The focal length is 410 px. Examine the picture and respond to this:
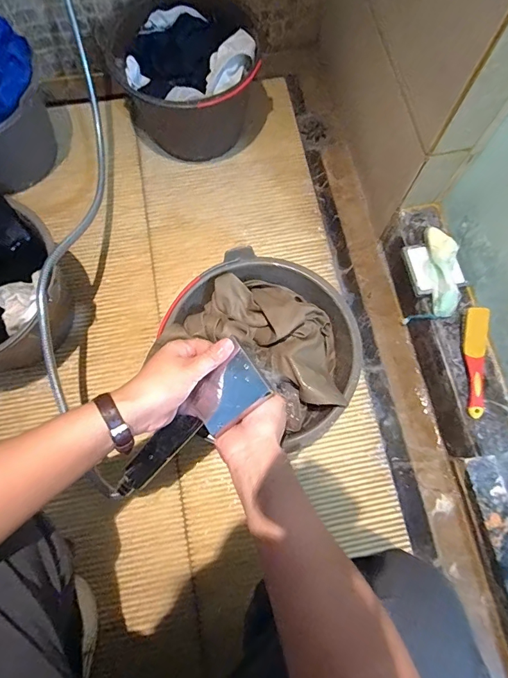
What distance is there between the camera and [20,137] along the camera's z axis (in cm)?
76.2

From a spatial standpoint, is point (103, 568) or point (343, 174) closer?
point (103, 568)

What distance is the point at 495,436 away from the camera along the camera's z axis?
0.593m

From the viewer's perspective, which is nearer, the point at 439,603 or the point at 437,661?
the point at 437,661

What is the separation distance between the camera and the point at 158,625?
601 mm

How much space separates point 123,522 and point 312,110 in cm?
89.2

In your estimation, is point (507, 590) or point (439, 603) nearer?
point (439, 603)

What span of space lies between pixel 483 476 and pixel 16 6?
115.2 cm

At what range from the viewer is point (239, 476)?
383mm

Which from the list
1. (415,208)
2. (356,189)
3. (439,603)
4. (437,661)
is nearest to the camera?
(437,661)

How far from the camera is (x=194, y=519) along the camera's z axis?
2.133 ft

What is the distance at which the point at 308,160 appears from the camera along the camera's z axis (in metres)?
0.850

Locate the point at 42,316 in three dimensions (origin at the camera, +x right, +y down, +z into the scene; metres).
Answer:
(-0.291, -0.031, 0.561)

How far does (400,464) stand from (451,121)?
518 millimetres

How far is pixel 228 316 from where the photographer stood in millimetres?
575

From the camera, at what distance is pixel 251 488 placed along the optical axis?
0.373 meters

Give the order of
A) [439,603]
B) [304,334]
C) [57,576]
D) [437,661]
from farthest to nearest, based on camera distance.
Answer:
[304,334]
[57,576]
[439,603]
[437,661]

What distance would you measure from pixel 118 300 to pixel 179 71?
42.9 cm

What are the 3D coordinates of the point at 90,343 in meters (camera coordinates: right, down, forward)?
(-0.292, 0.009, 0.731)

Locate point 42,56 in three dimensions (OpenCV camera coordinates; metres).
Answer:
(-0.430, -0.574, 0.829)

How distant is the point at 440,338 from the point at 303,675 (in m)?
0.499

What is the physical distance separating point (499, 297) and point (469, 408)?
169 millimetres

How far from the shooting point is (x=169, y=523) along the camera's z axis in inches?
25.50
